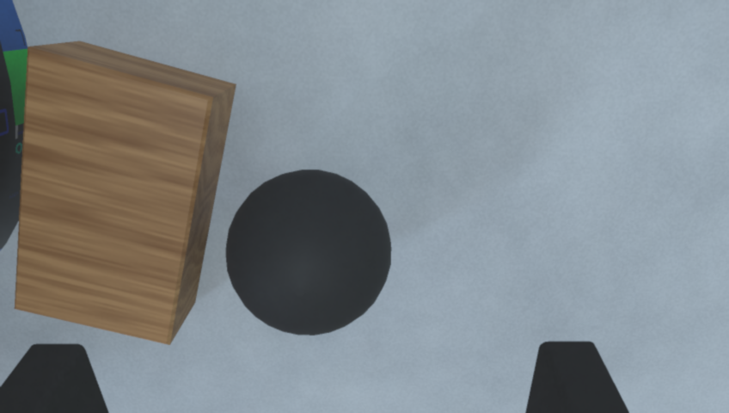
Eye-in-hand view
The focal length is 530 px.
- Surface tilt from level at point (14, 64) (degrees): 90
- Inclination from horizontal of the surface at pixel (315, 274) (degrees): 12
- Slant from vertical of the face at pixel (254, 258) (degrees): 53
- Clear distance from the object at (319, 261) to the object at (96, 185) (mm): 9
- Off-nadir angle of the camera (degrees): 20
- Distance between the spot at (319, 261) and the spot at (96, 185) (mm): 55
